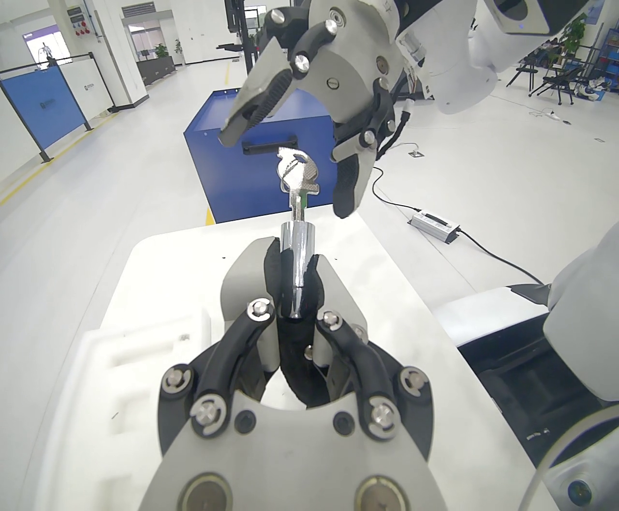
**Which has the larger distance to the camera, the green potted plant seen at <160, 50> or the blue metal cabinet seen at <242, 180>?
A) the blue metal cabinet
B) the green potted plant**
B

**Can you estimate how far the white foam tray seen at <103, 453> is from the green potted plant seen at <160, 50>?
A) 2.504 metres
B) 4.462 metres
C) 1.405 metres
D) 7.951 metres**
D

